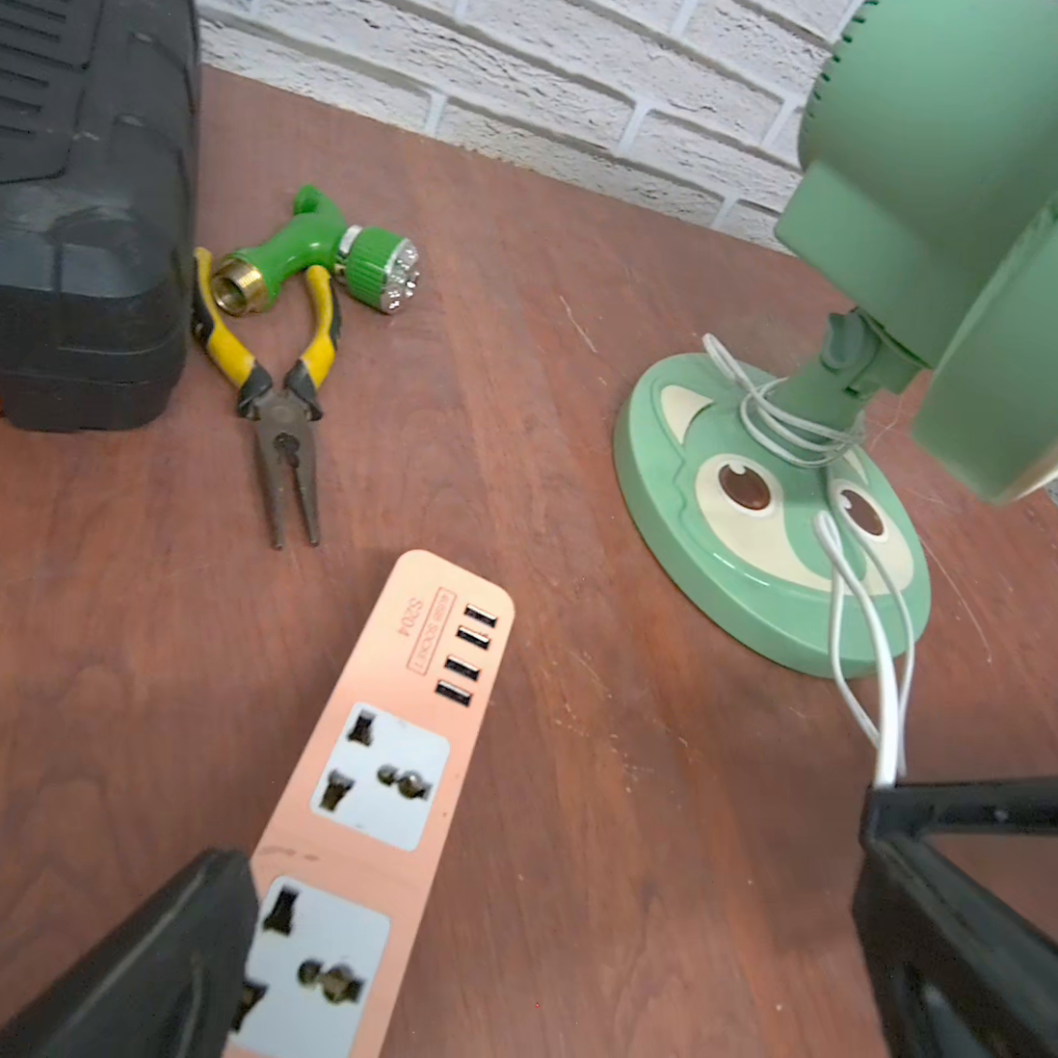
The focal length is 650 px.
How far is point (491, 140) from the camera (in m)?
0.536
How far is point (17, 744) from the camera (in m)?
0.184
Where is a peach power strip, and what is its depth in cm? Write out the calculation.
Position in the image: (346, 859)
Edges: (285, 791), (445, 841)
Size in pixels = sqrt((445 - 285)^2 + (841 - 791)^2) = 168 px
Actual size: about 4.7 cm
Depth = focal length * actual size / size in pixels = 650 * 4.7 / 168 = 18.2 cm
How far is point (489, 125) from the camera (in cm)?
52.8
